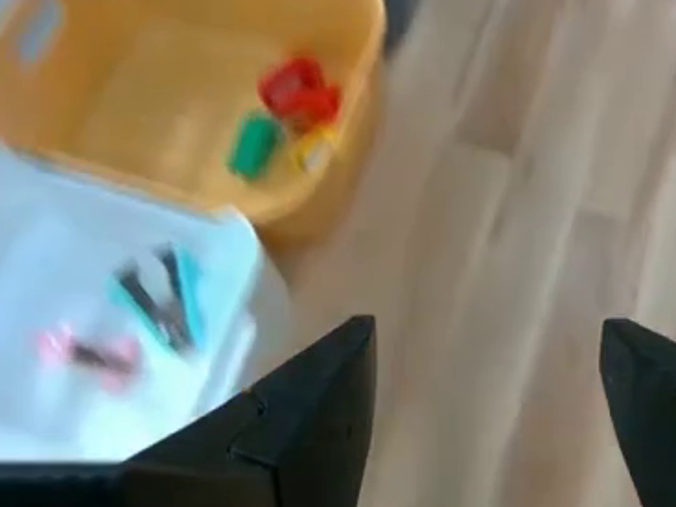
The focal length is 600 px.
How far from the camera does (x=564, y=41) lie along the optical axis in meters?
0.364

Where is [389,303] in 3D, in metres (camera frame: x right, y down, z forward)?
(0.030, 0.028, 0.336)

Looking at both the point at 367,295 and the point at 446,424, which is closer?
the point at 446,424

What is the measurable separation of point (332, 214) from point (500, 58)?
14.9 cm

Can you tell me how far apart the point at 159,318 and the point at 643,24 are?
0.343 metres

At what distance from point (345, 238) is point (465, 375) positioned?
0.345ft

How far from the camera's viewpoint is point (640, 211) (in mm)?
319

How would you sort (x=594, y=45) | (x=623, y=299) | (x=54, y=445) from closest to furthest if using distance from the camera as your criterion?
(x=623, y=299) < (x=54, y=445) < (x=594, y=45)

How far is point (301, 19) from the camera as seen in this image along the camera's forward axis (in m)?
0.361

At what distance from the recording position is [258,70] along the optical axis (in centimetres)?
40.0

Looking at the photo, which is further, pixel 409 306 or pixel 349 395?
pixel 409 306

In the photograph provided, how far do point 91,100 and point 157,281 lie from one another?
13.8 centimetres

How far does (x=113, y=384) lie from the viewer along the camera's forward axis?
346mm

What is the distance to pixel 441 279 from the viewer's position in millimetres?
334

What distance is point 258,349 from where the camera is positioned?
0.311 m

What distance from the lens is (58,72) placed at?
0.384 meters

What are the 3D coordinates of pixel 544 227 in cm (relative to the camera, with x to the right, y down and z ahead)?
(11.9, -1.5, 32.9)

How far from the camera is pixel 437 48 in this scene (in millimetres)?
382

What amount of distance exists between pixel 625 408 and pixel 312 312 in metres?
0.264

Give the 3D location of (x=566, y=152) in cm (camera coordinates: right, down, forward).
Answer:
(13.7, -6.1, 34.0)

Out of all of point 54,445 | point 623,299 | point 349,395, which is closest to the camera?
point 349,395

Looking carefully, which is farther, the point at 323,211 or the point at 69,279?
the point at 69,279

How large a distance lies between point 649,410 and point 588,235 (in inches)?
10.42
